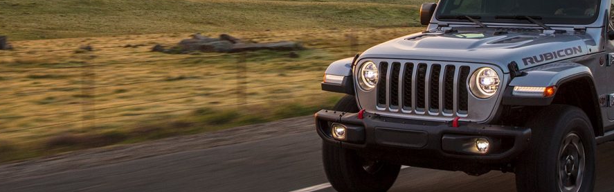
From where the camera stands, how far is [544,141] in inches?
236

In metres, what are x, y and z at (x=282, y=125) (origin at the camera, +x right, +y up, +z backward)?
(-0.29, -0.36, -11.39)

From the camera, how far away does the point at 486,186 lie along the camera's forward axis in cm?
756

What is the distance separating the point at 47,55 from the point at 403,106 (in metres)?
17.5

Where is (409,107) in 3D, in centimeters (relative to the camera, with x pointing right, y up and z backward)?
(67, -8, -627)

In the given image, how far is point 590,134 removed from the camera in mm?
6407

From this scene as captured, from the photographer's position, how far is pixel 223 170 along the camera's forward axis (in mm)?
8427

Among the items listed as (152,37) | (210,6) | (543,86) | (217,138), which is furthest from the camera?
(210,6)

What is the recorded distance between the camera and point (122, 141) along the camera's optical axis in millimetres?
10885

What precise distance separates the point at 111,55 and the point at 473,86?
1828 cm

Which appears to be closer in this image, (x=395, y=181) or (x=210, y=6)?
(x=395, y=181)

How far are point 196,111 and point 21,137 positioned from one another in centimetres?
288

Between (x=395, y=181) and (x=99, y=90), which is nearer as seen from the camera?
(x=395, y=181)

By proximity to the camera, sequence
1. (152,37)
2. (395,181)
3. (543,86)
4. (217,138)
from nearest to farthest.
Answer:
(543,86) → (395,181) → (217,138) → (152,37)

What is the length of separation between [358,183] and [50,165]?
135 inches

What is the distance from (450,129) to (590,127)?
1105 mm

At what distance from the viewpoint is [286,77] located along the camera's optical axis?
718 inches

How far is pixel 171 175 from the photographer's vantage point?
825cm

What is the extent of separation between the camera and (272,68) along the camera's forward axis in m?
20.2

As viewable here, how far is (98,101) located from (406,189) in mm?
8360

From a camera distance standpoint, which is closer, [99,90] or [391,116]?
[391,116]

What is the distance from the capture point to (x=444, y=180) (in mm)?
7814

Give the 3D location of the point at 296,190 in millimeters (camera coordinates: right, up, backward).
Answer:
(-82, -743, -7467)
